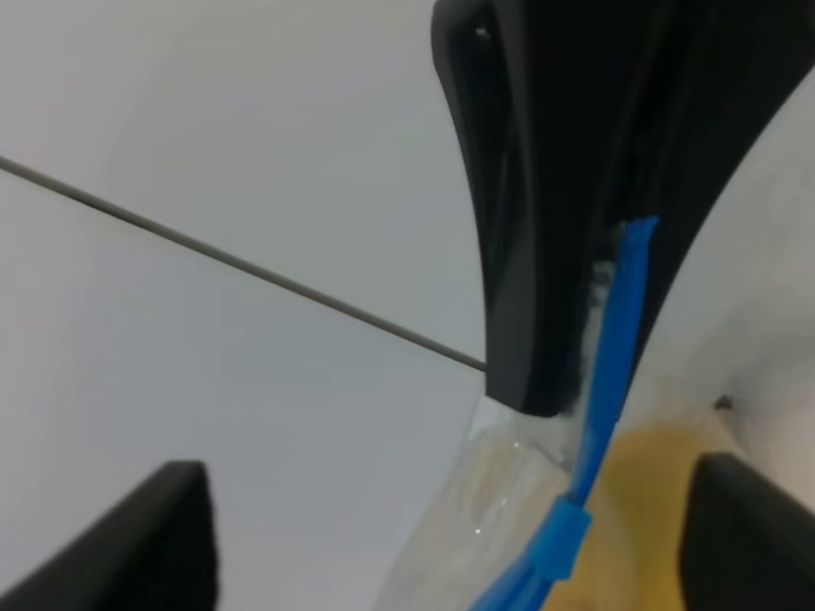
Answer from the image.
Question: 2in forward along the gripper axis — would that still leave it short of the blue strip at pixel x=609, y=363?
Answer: No.

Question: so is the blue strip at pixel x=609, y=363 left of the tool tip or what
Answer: No.

